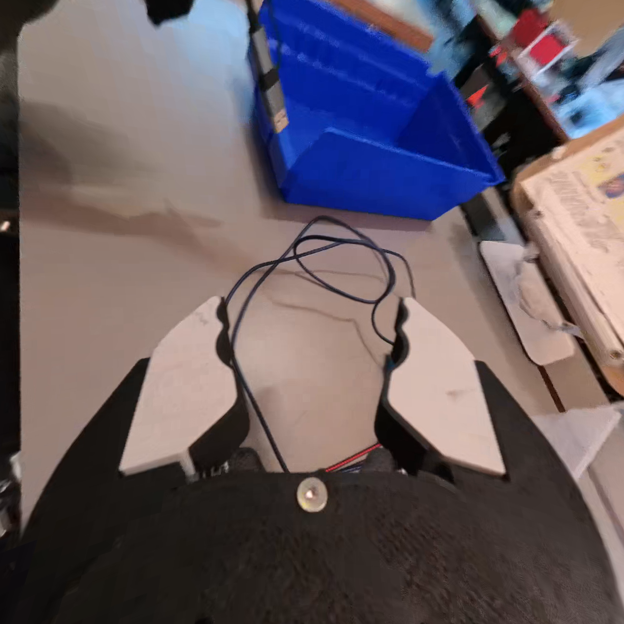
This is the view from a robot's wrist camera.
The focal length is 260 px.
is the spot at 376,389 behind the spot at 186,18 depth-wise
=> no
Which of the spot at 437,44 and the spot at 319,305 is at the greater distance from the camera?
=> the spot at 437,44
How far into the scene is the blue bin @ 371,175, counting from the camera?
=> 28.3 cm
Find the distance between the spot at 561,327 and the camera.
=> 45.7 cm
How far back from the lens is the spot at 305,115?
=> 37.6 cm
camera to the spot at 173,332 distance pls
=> 9.8 cm
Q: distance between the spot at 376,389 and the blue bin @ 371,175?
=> 22.8 cm
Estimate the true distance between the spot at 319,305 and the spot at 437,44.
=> 463.1 cm
